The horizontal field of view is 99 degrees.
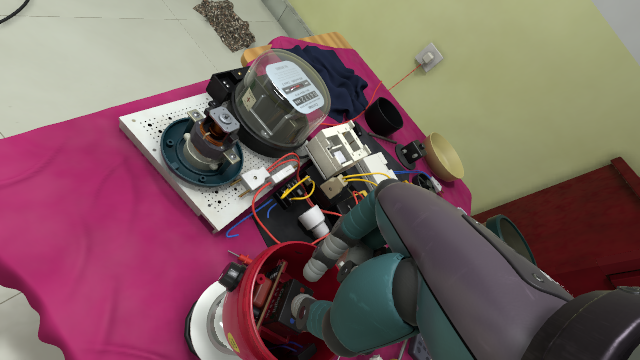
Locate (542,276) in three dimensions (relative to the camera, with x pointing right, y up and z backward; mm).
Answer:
(64, -28, -78)

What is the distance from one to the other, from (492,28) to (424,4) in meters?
0.270

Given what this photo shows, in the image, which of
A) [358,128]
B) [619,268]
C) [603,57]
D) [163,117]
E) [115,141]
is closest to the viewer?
[115,141]

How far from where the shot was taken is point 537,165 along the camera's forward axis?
111.3 centimetres

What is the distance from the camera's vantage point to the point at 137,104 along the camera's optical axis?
36.1 cm

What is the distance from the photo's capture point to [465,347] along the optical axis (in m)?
0.066

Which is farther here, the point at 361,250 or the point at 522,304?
the point at 361,250

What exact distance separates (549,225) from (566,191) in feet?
0.654

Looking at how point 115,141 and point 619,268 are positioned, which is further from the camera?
point 619,268

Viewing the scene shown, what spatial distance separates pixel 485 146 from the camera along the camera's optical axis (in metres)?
1.181

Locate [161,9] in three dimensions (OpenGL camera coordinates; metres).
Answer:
(-0.558, 0.601, -0.966)

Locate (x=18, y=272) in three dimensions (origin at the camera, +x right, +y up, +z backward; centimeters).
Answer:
(-25.3, -7.7, -23.0)

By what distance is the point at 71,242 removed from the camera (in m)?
0.258

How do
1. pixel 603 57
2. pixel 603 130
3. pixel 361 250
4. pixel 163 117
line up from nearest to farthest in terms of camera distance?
pixel 361 250
pixel 163 117
pixel 603 57
pixel 603 130

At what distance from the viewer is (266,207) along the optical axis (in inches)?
16.07

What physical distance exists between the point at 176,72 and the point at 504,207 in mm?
1388

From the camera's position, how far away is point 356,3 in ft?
3.951

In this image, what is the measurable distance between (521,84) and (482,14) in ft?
0.974

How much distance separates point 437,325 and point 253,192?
33.7cm

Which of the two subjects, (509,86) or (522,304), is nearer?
(522,304)

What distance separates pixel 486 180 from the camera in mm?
1237

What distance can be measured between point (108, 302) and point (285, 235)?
213 mm

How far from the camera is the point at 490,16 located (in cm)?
99.5
